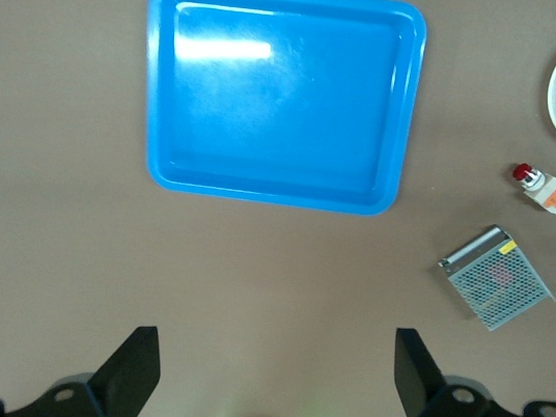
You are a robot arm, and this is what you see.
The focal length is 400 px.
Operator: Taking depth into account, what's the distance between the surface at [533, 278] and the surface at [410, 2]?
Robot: Approximately 15.8 in.
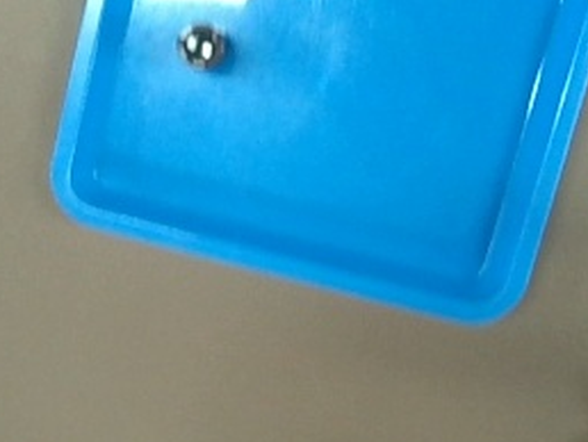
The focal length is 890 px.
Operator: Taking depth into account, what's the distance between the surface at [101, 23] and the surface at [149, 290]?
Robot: Approximately 7.6 in.
